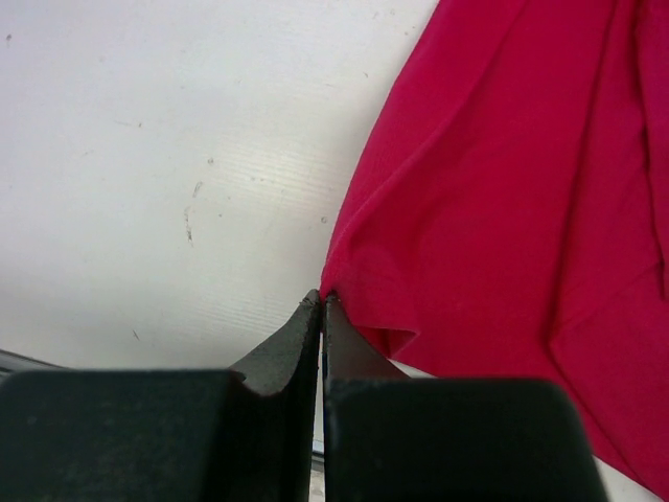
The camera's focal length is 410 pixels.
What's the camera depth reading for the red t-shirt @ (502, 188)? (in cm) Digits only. 27.0
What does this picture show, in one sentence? A dark gripper is at the edge of a piece of red fabric lying on a scuffed, whitish surface.
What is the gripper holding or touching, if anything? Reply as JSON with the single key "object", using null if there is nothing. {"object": "red fabric"}
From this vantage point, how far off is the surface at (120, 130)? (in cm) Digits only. 30.2
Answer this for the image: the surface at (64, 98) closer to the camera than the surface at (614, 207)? no
